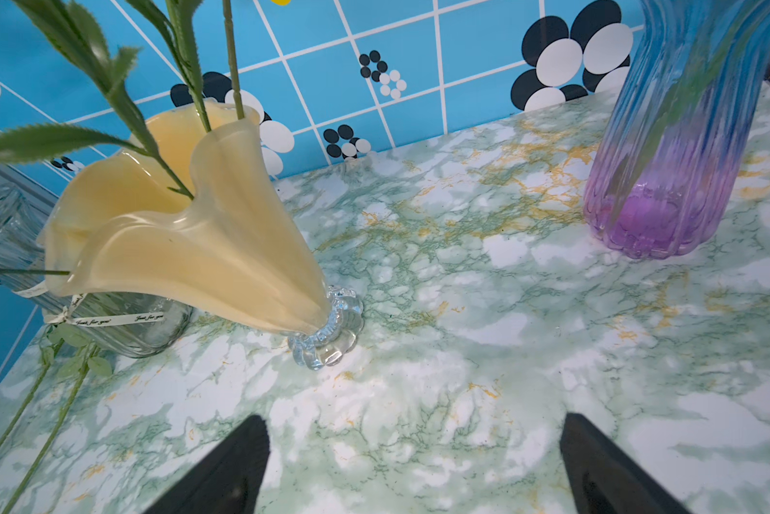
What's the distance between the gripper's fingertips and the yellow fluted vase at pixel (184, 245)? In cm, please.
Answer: 16.3
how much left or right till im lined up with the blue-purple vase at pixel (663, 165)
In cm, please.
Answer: 19.5 to the right
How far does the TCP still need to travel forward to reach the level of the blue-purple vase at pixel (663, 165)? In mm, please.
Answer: 188
